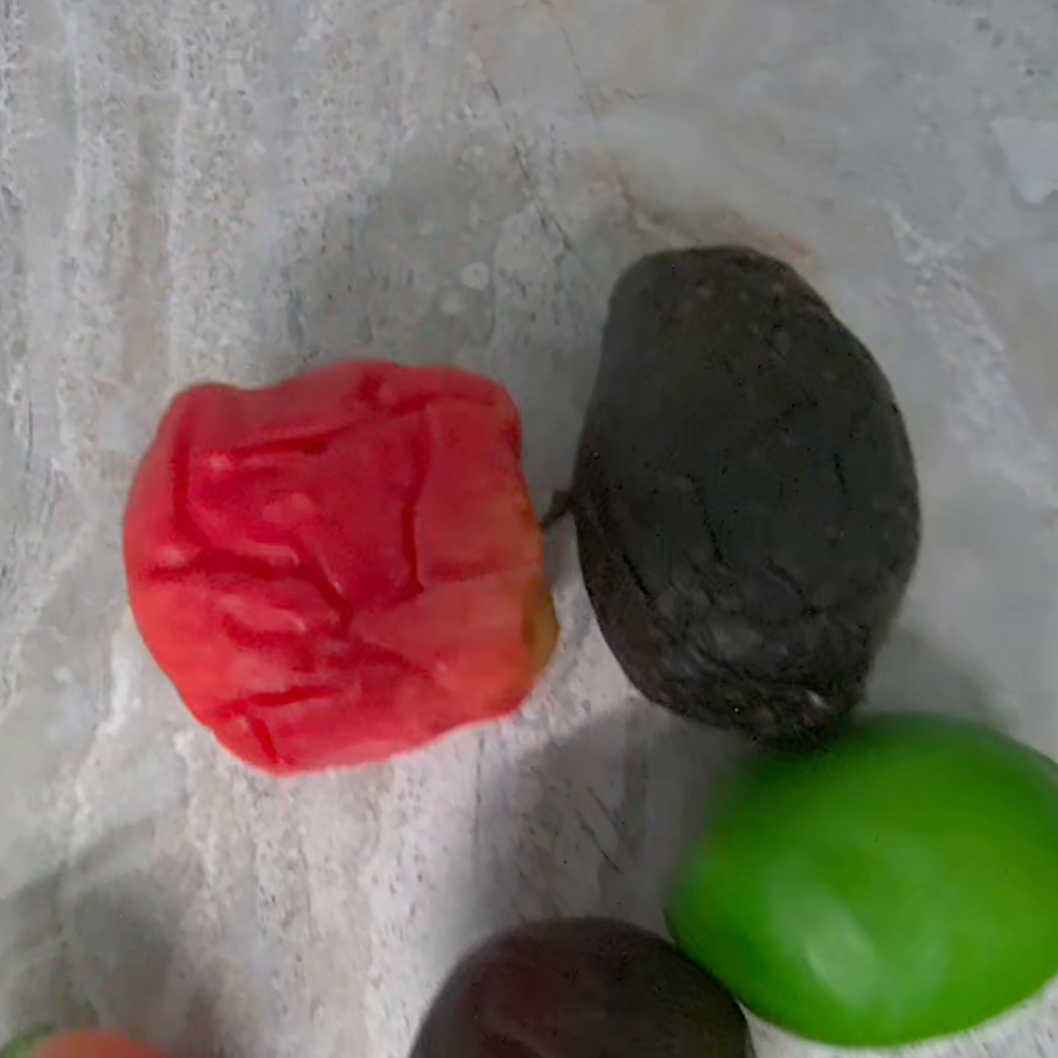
Q1. Which way should I slide the crop box to centre the green fruit at (891, 891), left or right?
A1. Right

Q2. If a hook dragged the dark avocado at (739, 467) horizontally until it lined up with the picture's centre, would it move left or right?
A2. Left

Q3. If you covered the half of the photo that doesn't show the dark avocado, which half would stay visible, right or left?
A3. Right

Q4. Reading the photo row by row from the top, which of the dark avocado or the green fruit at (891, 891) would you reach first?
A4. The dark avocado

